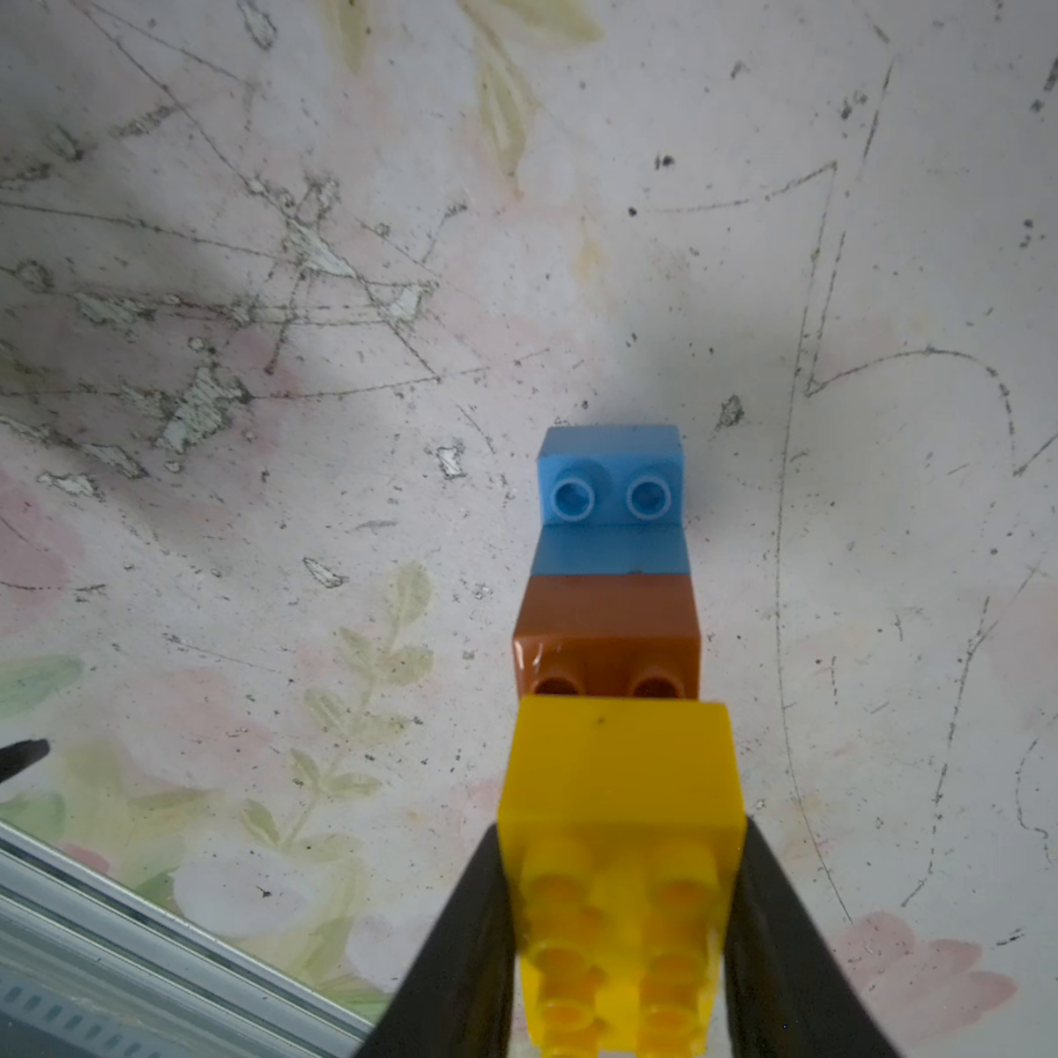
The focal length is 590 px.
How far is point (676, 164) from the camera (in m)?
0.155
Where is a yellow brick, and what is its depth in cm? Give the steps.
Pixel: (621, 799)
Opposite edges: (507, 877), (733, 877)
Apparent size = 733 − 507 = 226 px
Actual size ≈ 3.0 cm
Depth = focal length × actual size ÷ apparent size = 590 × 3.0 ÷ 226 = 7.8 cm
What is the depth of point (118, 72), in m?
0.150
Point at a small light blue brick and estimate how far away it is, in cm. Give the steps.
Pixel: (609, 472)
Opposite edges: (538, 477), (682, 475)
Apparent size = √((682 − 538)² + (477 − 475)²) = 144 px
Actual size ≈ 3.1 cm
Depth = focal length × actual size ÷ apparent size = 590 × 3.1 ÷ 144 = 12.7 cm
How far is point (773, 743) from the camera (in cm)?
23.2
